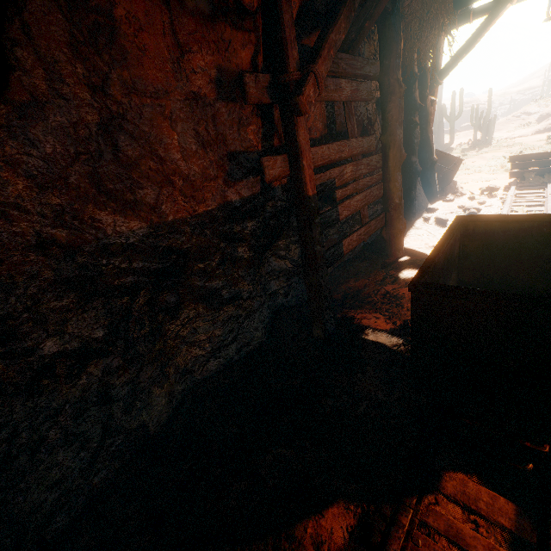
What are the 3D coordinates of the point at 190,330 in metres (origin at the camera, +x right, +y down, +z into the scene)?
(-1.02, 0.66, 3.32)

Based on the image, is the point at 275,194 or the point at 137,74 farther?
the point at 275,194

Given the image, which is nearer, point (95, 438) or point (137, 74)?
point (137, 74)

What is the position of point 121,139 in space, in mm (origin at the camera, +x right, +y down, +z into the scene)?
(-1202, -1067, 2154)

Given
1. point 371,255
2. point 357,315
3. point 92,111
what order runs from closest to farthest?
point 92,111
point 357,315
point 371,255

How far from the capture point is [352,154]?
3934 mm

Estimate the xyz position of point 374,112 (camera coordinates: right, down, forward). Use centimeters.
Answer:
(192, -315, 532)

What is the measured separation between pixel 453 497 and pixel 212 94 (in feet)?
12.2

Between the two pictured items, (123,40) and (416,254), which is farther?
(416,254)

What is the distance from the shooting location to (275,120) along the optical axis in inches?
120

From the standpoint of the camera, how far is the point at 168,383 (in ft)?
10.0

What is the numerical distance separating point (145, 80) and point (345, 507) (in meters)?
3.40

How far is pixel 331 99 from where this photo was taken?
11.2 ft

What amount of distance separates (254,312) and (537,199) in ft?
24.6

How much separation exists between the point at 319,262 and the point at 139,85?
7.81ft

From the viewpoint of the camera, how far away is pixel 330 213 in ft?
12.2

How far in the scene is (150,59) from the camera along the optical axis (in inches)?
78.1

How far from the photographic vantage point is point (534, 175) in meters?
7.87

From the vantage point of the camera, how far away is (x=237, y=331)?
146 inches

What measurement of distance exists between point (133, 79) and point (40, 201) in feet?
3.59

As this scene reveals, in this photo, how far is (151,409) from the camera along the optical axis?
2824mm

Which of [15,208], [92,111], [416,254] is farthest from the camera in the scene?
[416,254]

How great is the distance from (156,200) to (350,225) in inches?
161
